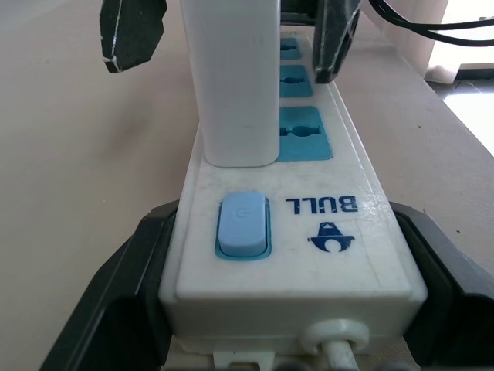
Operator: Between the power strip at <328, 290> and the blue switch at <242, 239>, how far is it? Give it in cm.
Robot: approximately 2 cm
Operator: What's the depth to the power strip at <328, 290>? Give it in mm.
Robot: approximately 61 mm
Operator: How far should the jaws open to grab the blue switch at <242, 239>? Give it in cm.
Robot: approximately 1 cm
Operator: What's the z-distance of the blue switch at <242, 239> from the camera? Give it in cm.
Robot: approximately 7 cm
